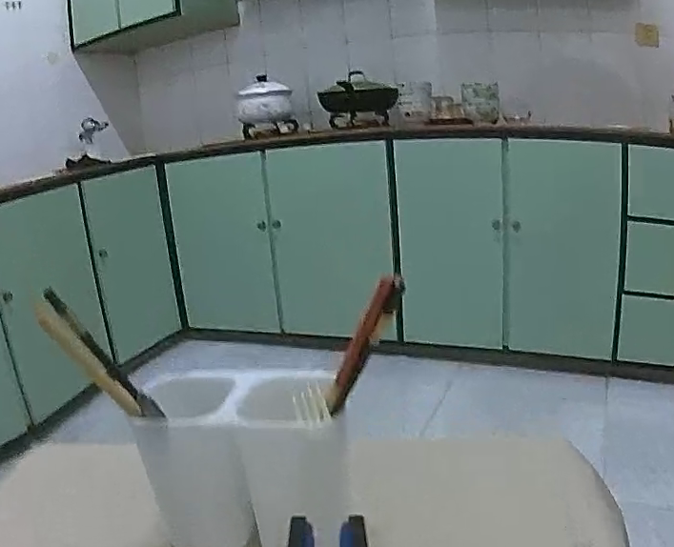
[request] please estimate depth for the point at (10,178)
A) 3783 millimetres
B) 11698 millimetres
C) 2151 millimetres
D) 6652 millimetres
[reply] C
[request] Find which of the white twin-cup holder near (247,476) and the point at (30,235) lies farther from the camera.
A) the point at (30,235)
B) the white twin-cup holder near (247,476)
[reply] A
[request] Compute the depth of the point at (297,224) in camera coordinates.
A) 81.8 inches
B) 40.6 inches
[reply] A
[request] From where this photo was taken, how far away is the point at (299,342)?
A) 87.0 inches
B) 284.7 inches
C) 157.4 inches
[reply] A
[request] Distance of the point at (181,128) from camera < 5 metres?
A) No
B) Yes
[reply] B
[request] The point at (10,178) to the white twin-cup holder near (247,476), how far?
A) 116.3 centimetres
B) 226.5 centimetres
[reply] B
